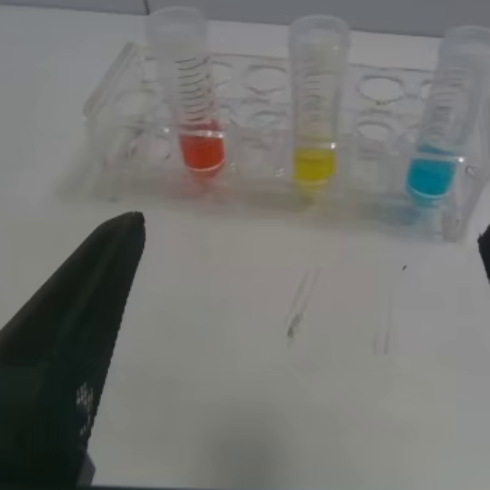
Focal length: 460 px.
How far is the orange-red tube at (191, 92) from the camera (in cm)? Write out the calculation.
Actual size ≈ 3.0 cm
Edge pixels: (162, 98), (215, 88)
Apparent size = √((215 − 162)² + (98 − 88)²) = 54 px
Distance = focal length × actual size / apparent size = 460 × 3.0 / 54 = 25.6 cm
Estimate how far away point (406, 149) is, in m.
0.293
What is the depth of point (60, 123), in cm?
37.3
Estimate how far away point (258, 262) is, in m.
0.288
